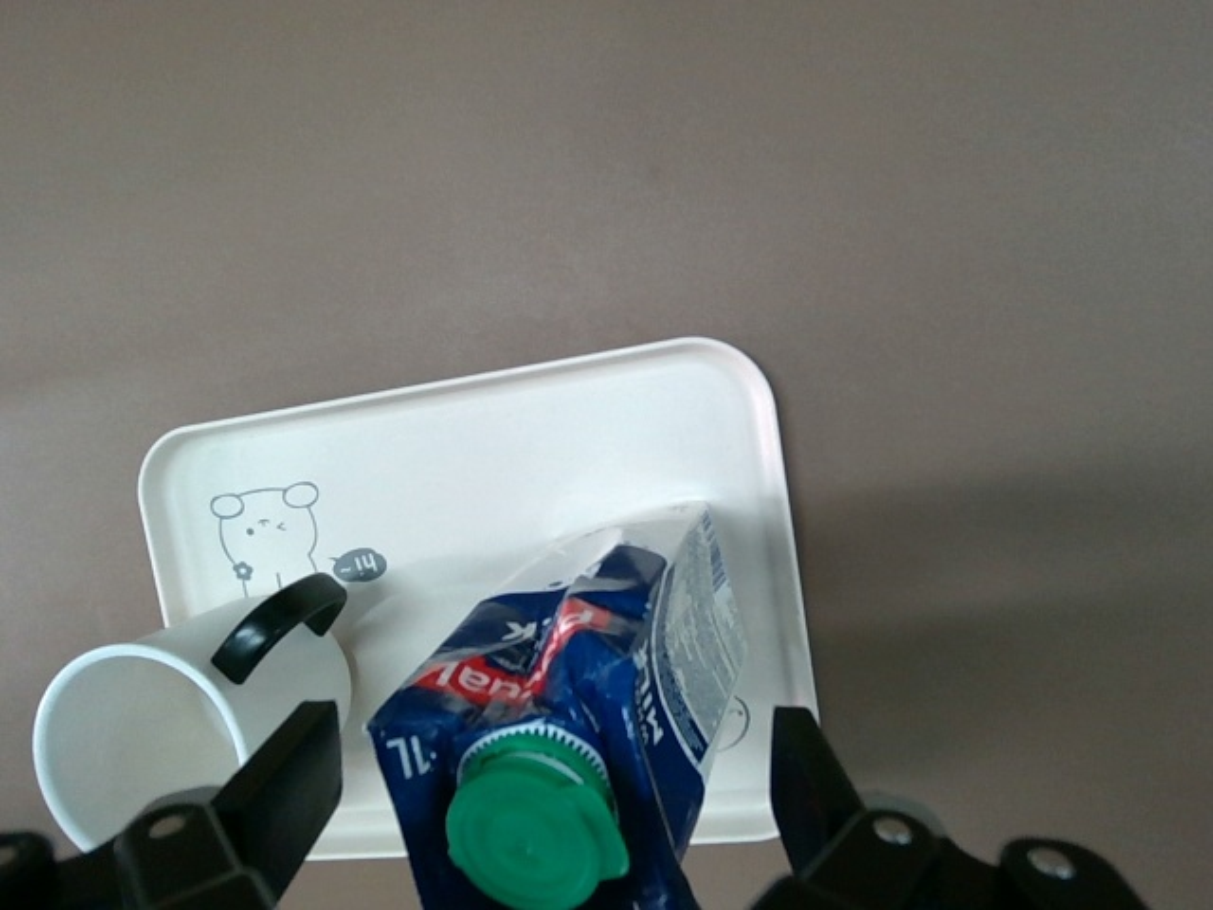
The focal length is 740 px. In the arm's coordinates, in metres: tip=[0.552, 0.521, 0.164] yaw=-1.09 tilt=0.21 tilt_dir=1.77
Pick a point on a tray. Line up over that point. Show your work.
Tray: at (423, 491)
Spot straight below the gripper: (562, 725)
Gap right in the image ≈ -0.109 m
Gap up in the image ≈ 0.035 m
Image right, in the arm's axes = (cos(yaw), sin(yaw)) = (cos(-1.09), sin(-1.09)) = (0.462, -0.887)
Image up, in the arm's axes = (-sin(yaw), cos(yaw)) = (0.887, 0.462)
Move = gap right × image right + gap up × image up = -0.109 × (0.462, -0.887) + 0.035 × (0.887, 0.462) = (-0.019, 0.113) m
Target = tip + move = (0.552, 0.521) + (-0.019, 0.113) = (0.533, 0.634) m
Distance to move = √((-0.019)² + 0.113²) = 0.115 m
Lined up before the move (within 0.02 m)? 0.115 ≥ 0.02, so no
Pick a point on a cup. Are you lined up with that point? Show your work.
Cup: at (158, 715)
Spot straight below the gripper: (562, 725)
Gap right in the image ≈ -0.219 m
Gap up in the image ≈ -0.063 m
Image right, in the arm's axes = (cos(yaw), sin(yaw)) = (cos(-1.09), sin(-1.09)) = (0.462, -0.887)
Image up, in the arm's axes = (-sin(yaw), cos(yaw)) = (0.887, 0.462)
Move = gap right × image right + gap up × image up = -0.219 × (0.462, -0.887) + (-0.063) × (0.887, 0.462) = (-0.157, 0.165) m
Target = tip + move = (0.552, 0.521) + (-0.157, 0.165) = (0.395, 0.686) m
Distance to move = √((-0.157)² + 0.165²) = 0.228 m
Lined up (within 0.02 m)? 0.228 ≥ 0.02, so no
